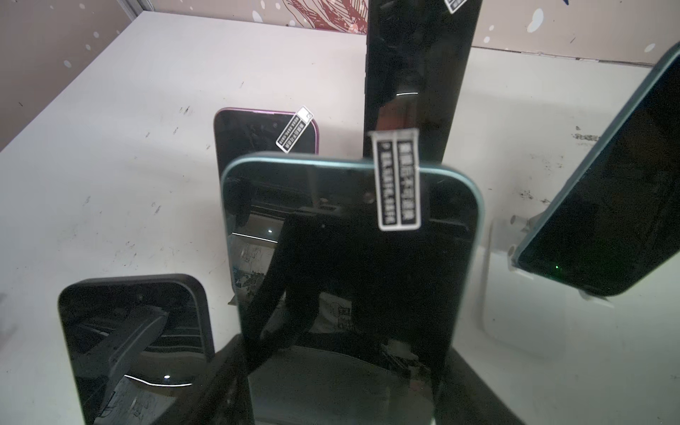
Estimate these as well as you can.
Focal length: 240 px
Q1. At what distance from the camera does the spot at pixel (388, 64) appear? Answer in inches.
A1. 6.8 in

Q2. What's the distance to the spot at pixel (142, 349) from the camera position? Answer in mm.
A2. 117 mm

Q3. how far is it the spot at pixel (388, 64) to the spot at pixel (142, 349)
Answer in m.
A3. 0.218 m

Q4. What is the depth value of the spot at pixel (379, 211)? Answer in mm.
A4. 64 mm

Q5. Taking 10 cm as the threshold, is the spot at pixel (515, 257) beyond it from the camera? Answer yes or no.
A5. yes

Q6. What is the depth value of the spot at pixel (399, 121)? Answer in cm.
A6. 19.7 cm

